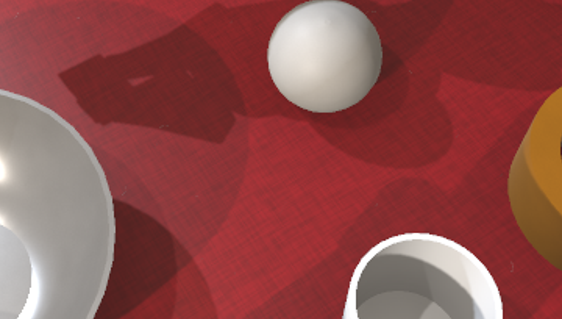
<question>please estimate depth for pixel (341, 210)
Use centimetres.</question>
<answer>roughly 49.2 centimetres</answer>
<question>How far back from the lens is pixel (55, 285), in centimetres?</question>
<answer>roughly 46.1 centimetres</answer>
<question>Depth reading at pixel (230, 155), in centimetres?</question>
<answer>roughly 50.7 centimetres</answer>
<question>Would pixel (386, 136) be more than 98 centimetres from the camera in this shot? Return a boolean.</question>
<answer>false</answer>
